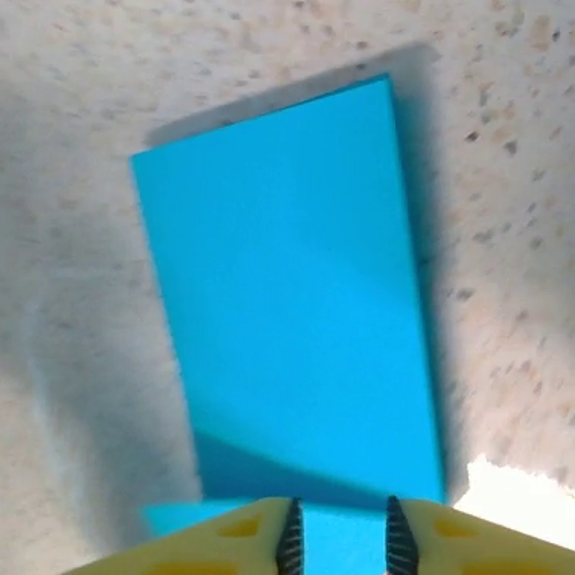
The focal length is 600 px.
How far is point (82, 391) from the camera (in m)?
0.248
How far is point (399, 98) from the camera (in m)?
0.127
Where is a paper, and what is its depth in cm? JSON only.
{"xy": [291, 330], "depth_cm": 15.2}
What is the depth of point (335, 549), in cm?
16.4
